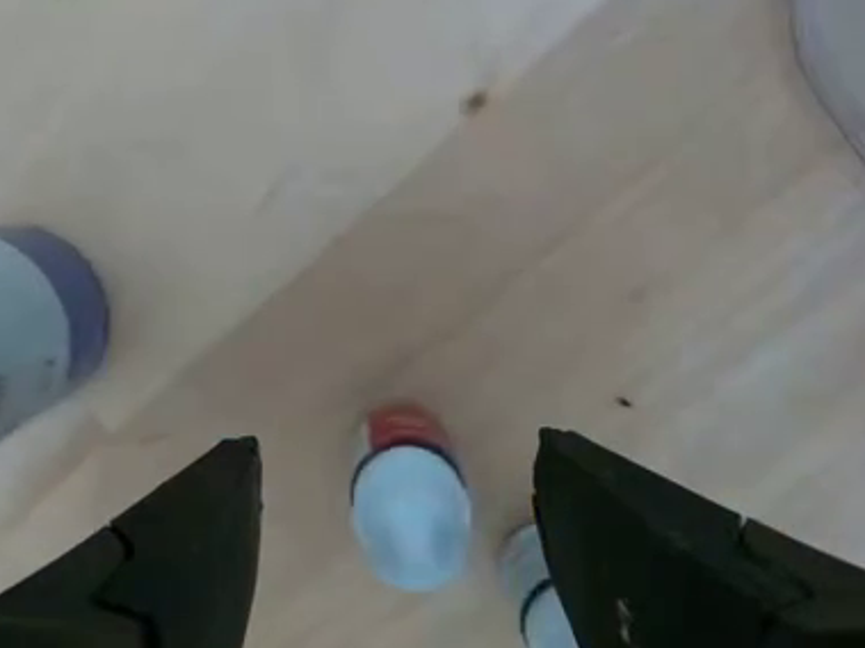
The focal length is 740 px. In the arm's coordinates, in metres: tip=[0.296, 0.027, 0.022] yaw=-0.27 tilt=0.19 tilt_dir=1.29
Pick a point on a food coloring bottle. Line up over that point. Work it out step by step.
Food coloring bottle: at (411, 503)
Going straight down, the gripper lands at: (389, 441)
Offset right in the image ≈ 0.003 m
Offset up in the image ≈ -0.006 m
Image right, in the arm's axes = (cos(yaw), sin(yaw)) = (cos(-0.27), sin(-0.27)) = (0.964, -0.267)
Image up, in the arm's axes = (-sin(yaw), cos(yaw)) = (0.267, 0.964)
Move = offset right × image right + offset up × image up = 0.003 × (0.964, -0.267) + (-0.006) × (0.267, 0.964) = (0.001, -0.007) m
Target = tip + move = (0.296, 0.027) + (0.001, -0.007) = (0.297, 0.020) m
Length of the move = √(0.001² + (-0.007)²) = 0.007 m
Lined up before the move (within 0.02 m)? 0.007 < 0.02, so yes
